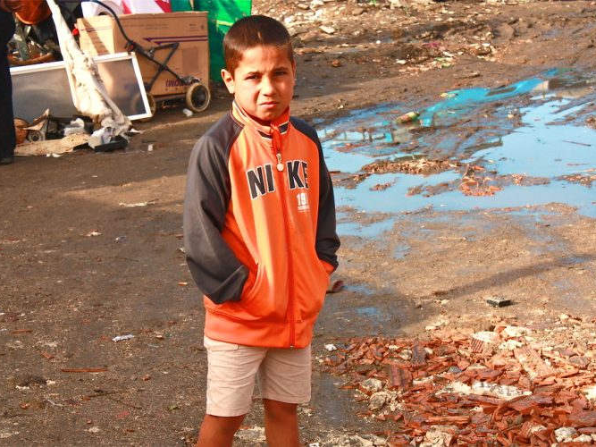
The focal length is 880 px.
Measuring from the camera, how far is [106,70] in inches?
473

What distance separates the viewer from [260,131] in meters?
2.89

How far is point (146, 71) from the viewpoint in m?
12.7

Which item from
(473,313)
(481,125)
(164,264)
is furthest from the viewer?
(481,125)

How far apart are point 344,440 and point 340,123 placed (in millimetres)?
8679

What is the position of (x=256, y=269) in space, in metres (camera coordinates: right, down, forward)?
(-0.13, 0.15, 2.86)

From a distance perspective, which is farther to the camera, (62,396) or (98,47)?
(98,47)

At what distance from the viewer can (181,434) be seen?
3.89 meters

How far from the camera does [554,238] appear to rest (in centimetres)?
659

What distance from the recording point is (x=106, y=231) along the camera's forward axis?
738cm

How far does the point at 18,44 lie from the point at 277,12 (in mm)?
11802

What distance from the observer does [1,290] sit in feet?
18.9

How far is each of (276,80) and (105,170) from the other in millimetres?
7394

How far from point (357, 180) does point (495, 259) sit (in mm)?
2839

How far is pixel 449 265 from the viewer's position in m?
6.22

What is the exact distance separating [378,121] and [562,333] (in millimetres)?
7620

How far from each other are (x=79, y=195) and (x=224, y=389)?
6.25m

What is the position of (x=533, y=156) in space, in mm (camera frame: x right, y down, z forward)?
(2557, -734, 9494)

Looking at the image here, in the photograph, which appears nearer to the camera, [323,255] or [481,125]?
[323,255]

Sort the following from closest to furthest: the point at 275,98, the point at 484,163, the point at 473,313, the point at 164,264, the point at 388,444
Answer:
1. the point at 275,98
2. the point at 388,444
3. the point at 473,313
4. the point at 164,264
5. the point at 484,163

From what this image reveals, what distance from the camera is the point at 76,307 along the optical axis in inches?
216

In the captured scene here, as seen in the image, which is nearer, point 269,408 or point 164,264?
point 269,408

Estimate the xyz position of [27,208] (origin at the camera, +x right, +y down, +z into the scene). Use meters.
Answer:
(-2.53, -0.14, 8.23)
